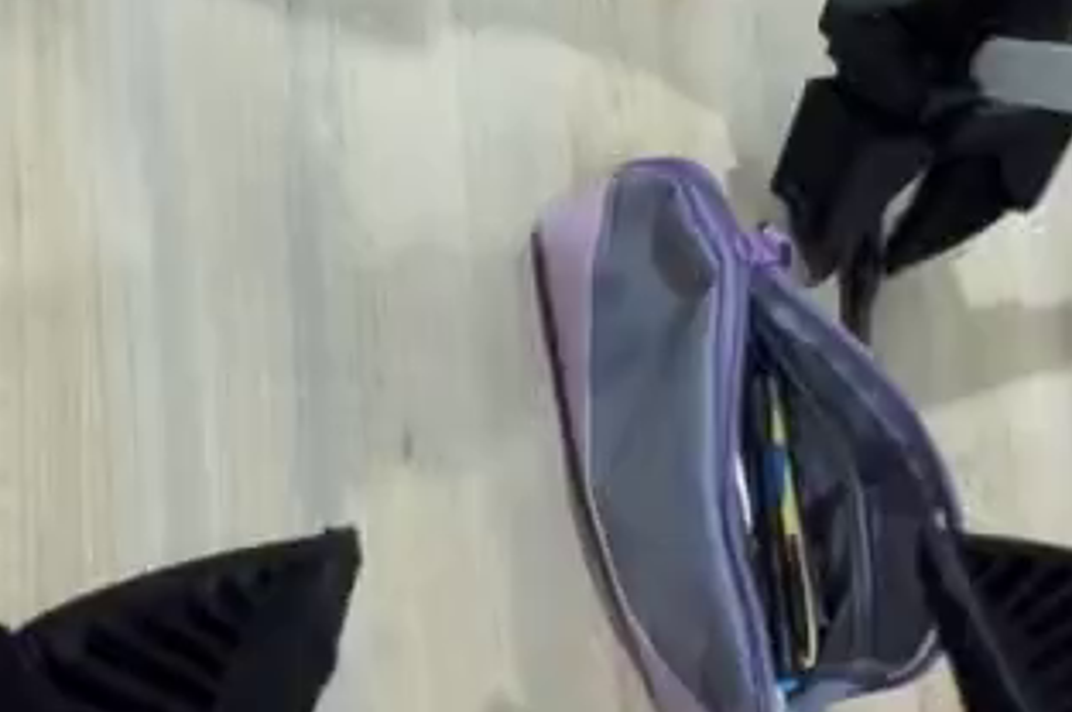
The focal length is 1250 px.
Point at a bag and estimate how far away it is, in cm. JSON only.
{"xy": [700, 326], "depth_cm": 42.3}
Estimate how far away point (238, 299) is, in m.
0.450
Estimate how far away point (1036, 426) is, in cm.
57.7
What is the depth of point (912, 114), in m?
0.426
